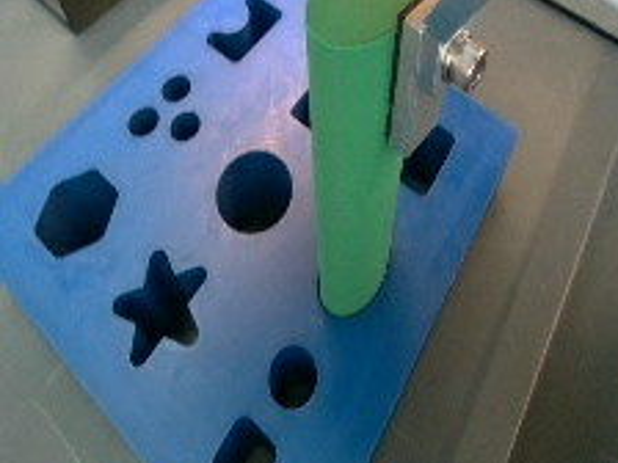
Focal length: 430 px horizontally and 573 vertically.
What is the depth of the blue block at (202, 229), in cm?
23.3
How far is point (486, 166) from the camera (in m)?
0.259
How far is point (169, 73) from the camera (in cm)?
28.5
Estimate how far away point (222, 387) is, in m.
0.199
